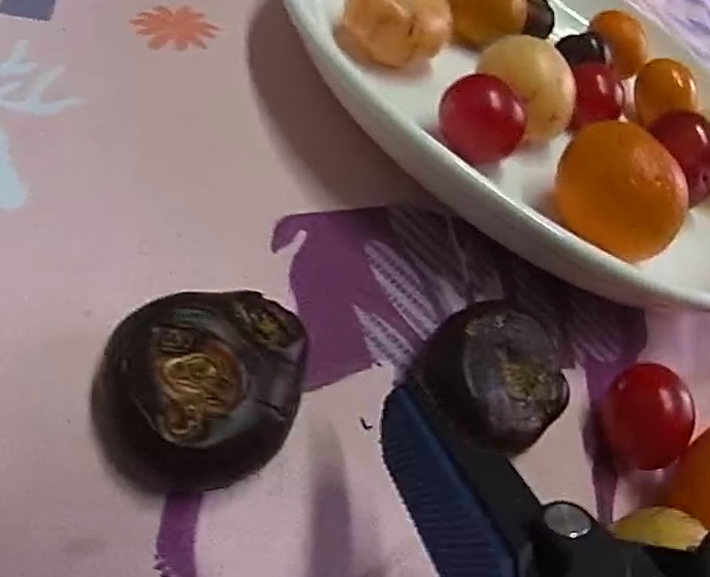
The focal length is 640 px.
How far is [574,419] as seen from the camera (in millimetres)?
177

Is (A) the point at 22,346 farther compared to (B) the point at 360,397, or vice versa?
(B) the point at 360,397

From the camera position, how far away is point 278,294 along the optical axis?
168 millimetres

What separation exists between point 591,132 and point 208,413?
14.4 centimetres

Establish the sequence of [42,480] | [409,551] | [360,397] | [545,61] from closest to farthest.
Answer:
[42,480] → [409,551] → [360,397] → [545,61]

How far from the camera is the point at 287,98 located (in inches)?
8.59

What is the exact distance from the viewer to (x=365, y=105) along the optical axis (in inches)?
6.90

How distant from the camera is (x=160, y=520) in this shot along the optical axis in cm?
12.2

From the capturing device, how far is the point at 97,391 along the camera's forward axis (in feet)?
0.438

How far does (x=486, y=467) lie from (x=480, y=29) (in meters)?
0.216

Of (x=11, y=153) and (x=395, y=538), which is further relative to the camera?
(x=11, y=153)

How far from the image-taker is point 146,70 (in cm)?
20.5

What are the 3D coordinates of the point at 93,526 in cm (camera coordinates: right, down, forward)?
(-5.0, 5.0, 11.6)

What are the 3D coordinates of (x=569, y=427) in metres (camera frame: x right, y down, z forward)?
(0.064, 0.040, 0.174)

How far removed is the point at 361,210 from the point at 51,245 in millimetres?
94

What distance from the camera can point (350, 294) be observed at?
176 mm

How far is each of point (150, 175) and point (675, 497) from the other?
17.6 centimetres

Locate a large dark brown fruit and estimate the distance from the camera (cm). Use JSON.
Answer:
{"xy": [201, 404], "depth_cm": 11.9}
